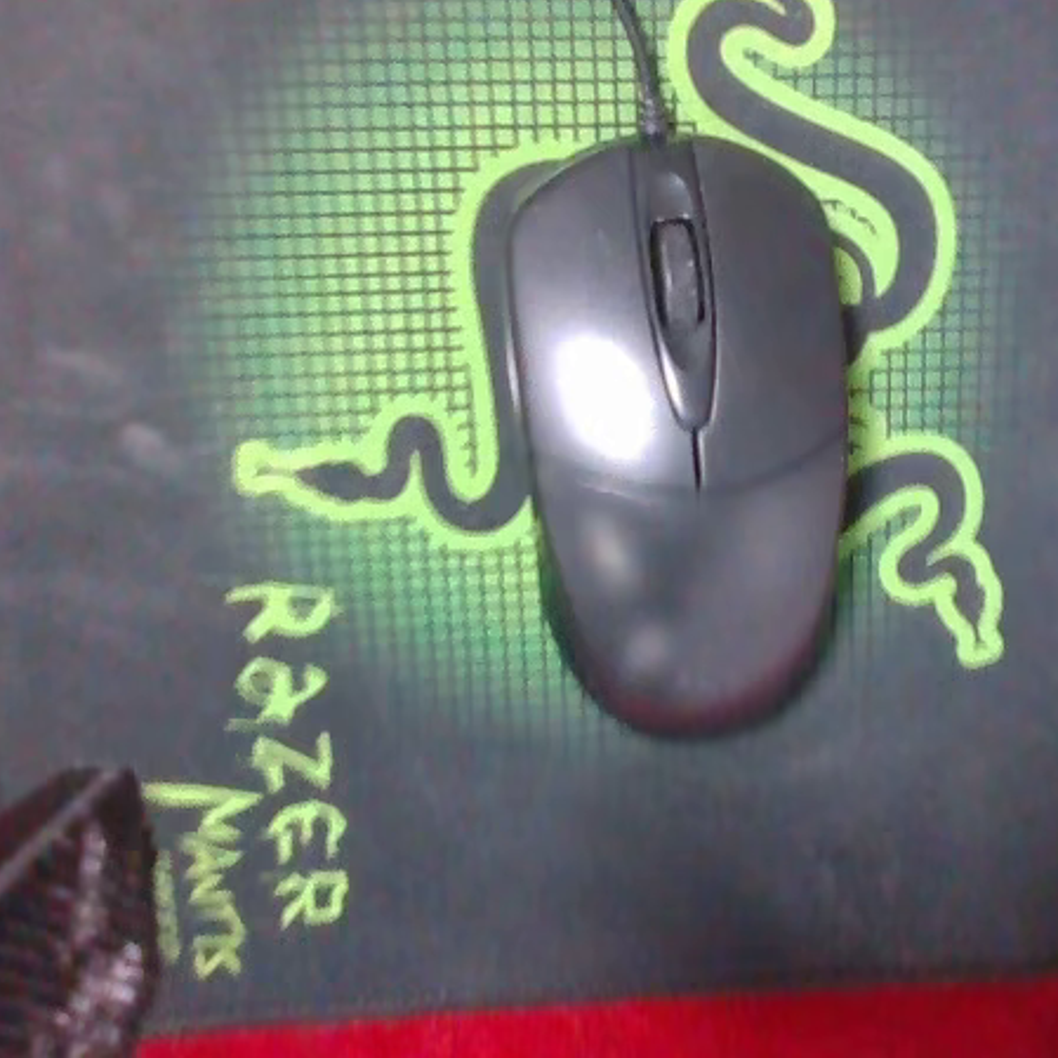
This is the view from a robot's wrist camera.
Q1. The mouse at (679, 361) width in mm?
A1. Somewhere near 58 mm.

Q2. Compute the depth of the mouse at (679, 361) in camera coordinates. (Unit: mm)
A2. About 243 mm from the camera.

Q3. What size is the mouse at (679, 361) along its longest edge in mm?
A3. I'd say 113 mm.

